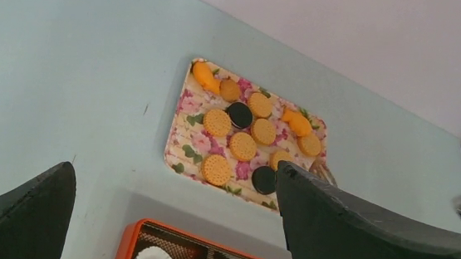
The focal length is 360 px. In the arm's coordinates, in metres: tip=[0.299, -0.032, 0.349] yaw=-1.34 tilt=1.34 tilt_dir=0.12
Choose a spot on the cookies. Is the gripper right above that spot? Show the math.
Cookies: at (242, 146)
Spot straight below the gripper: (64, 249)
Error right in the image ≈ 0.259 m
Error up in the image ≈ 0.166 m
Image right, in the arm's axes = (cos(yaw), sin(yaw)) = (cos(-1.34), sin(-1.34)) = (0.229, -0.973)
Image up, in the arm's axes = (-sin(yaw), cos(yaw)) = (0.973, 0.229)
Move = error right * image right + error up * image up = 0.259 * (0.229, -0.973) + 0.166 * (0.973, 0.229) = (0.221, -0.214) m
Goal = tip + move = (0.299, -0.032) + (0.221, -0.214) = (0.520, -0.246) m
Length of the move = sqrt(0.221^2 + (-0.214)^2) = 0.308 m
Lined up (within 0.02 m)? 0.308 >= 0.02, so no
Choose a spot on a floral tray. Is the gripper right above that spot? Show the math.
Floral tray: at (182, 149)
Spot straight below the gripper: (64, 249)
Error right in the image ≈ 0.155 m
Error up in the image ≈ 0.148 m
Image right, in the arm's axes = (cos(yaw), sin(yaw)) = (cos(-1.34), sin(-1.34)) = (0.229, -0.973)
Image up, in the arm's axes = (-sin(yaw), cos(yaw)) = (0.973, 0.229)
Move = error right * image right + error up * image up = 0.155 * (0.229, -0.973) + 0.148 * (0.973, 0.229) = (0.179, -0.117) m
Goal = tip + move = (0.299, -0.032) + (0.179, -0.117) = (0.478, -0.149) m
Length of the move = sqrt(0.179^2 + (-0.117)^2) = 0.214 m
Lined up (within 0.02 m)? 0.214 >= 0.02, so no
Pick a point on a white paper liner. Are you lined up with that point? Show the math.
White paper liner: at (154, 258)
Spot straight below the gripper: (64, 249)
Error right in the image ≈ 0.113 m
Error up in the image ≈ -0.009 m
Image right, in the arm's axes = (cos(yaw), sin(yaw)) = (cos(-1.34), sin(-1.34)) = (0.229, -0.973)
Image up, in the arm's axes = (-sin(yaw), cos(yaw)) = (0.973, 0.229)
Move = error right * image right + error up * image up = 0.113 * (0.229, -0.973) + (-0.009) * (0.973, 0.229) = (0.017, -0.112) m
Goal = tip + move = (0.299, -0.032) + (0.017, -0.112) = (0.316, -0.144) m
Length of the move = sqrt(0.017^2 + (-0.112)^2) = 0.113 m
Lined up (within 0.02 m)? 0.113 >= 0.02, so no
